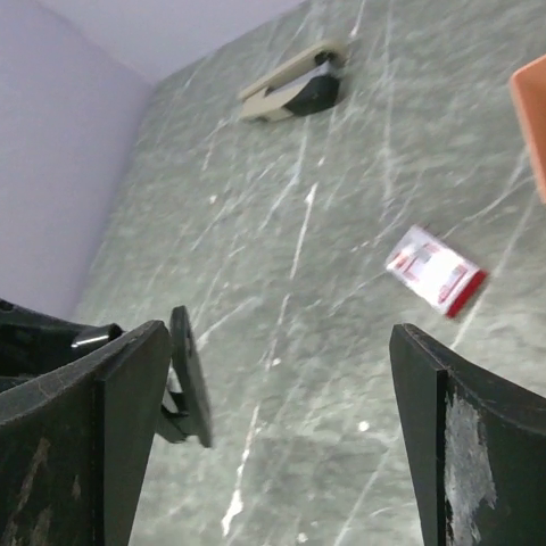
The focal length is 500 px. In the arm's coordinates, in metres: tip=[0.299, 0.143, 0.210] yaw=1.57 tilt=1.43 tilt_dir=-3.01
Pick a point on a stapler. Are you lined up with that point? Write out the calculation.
Stapler: pixel (298, 90)
Where the gripper would land if lowered vertically: (526, 430)
Error right in the image ≈ -0.142 m
Error up in the image ≈ 0.356 m
Image right, in the arm's axes = (cos(yaw), sin(yaw)) = (cos(1.57), sin(1.57)) = (0.001, 1.000)
Image up, in the arm's axes = (-sin(yaw), cos(yaw)) = (-1.000, 0.001)
Move = error right · image right + error up · image up = -0.142 · (0.001, 1.000) + 0.356 · (-1.000, 0.001) = (-0.356, -0.142) m
Target = tip + move = (0.299, 0.143) + (-0.356, -0.142) = (-0.057, 0.001) m
Distance to move = √((-0.356)² + (-0.142)²) = 0.383 m
Lined up (within 0.02 m)? 0.383 ≥ 0.02, so no
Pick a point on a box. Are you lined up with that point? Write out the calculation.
Box: pixel (432, 270)
Where the gripper would land if lowered vertically: (526, 430)
Error right in the image ≈ -0.036 m
Error up in the image ≈ 0.112 m
Image right, in the arm's axes = (cos(yaw), sin(yaw)) = (cos(1.57), sin(1.57)) = (0.001, 1.000)
Image up, in the arm's axes = (-sin(yaw), cos(yaw)) = (-1.000, 0.001)
Move = error right · image right + error up · image up = -0.036 · (0.001, 1.000) + 0.112 · (-1.000, 0.001) = (-0.112, -0.036) m
Target = tip + move = (0.299, 0.143) + (-0.112, -0.036) = (0.187, 0.107) m
Distance to move = √((-0.112)² + (-0.036)²) = 0.118 m
Lined up (within 0.02 m)? 0.118 ≥ 0.02, so no
